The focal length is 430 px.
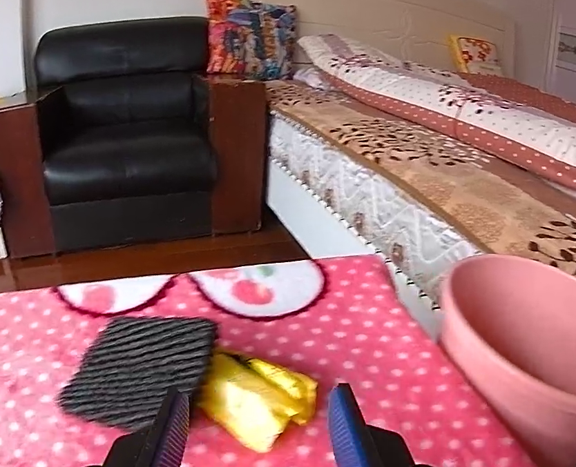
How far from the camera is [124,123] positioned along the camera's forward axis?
4.910 ft

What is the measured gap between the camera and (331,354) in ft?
1.02

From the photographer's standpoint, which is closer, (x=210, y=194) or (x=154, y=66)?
(x=210, y=194)

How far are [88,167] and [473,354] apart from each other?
4.037 ft

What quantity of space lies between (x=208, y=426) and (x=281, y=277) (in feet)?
0.55

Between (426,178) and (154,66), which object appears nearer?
(426,178)

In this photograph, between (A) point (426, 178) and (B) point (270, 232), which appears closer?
(A) point (426, 178)

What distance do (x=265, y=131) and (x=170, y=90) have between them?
19.70 inches

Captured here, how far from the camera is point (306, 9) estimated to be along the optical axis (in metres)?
1.78

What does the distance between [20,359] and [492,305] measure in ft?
1.50

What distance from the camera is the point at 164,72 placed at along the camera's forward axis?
5.318ft

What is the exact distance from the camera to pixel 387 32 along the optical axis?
1.96 meters

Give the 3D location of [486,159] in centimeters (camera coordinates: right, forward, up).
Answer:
(42.1, 82.8, 16.6)

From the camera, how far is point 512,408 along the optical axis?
25.8 cm

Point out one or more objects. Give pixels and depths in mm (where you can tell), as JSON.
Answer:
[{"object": "bed", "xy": [532, 192], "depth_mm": 669}, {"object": "crumpled yellow wrapper", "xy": [260, 403], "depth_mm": 229}, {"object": "pink bin", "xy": [543, 359], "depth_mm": 418}, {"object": "black armchair", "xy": [132, 130], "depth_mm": 1408}, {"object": "black ribbed foam net", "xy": [142, 369]}]

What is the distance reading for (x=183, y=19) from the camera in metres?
1.63

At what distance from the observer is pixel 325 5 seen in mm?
1805

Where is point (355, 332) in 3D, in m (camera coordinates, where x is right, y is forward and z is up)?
(0.055, 0.334, -0.079)
